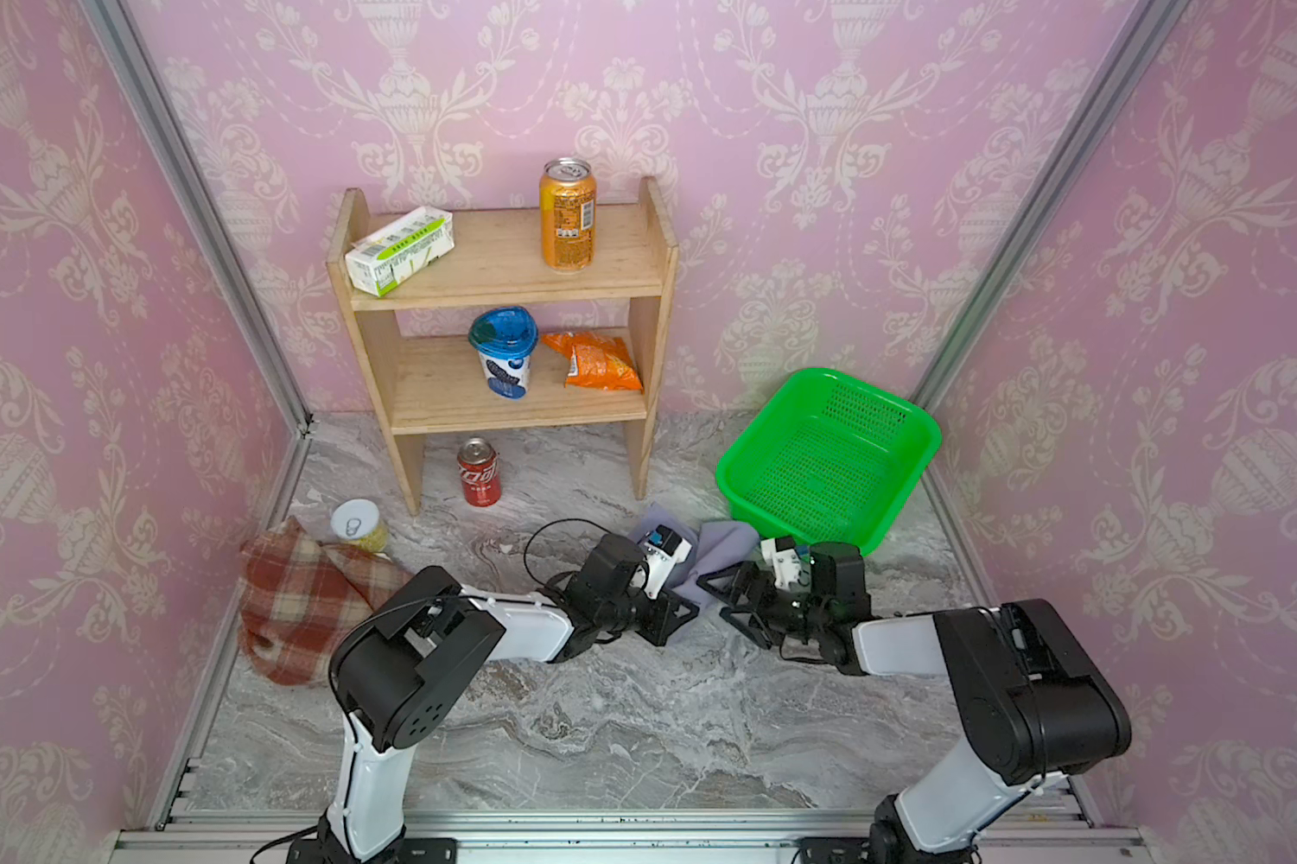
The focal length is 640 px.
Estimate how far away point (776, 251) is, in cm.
99.3
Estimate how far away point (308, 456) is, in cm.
118.5
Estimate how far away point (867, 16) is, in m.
0.756
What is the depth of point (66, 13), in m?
0.702
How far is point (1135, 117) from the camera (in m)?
0.790
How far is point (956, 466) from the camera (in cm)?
115.4
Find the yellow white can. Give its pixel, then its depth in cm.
(352, 520), 101.1 cm
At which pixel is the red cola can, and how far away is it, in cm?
(477, 454), 102.4 cm
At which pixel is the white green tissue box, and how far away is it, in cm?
(381, 262), 73.1 cm
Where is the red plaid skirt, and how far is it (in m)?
(298, 591), 0.912 m
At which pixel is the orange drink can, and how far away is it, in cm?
(569, 199), 71.0 cm
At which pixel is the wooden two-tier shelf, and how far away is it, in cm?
(489, 337), 89.1 cm
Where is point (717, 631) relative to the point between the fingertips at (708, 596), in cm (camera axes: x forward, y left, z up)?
1.0, -1.5, -5.3
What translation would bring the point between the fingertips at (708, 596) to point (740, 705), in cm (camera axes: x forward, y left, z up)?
-5.9, -3.1, -13.8
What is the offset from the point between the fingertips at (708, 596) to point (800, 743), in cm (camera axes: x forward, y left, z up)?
-8.8, -10.3, -17.9
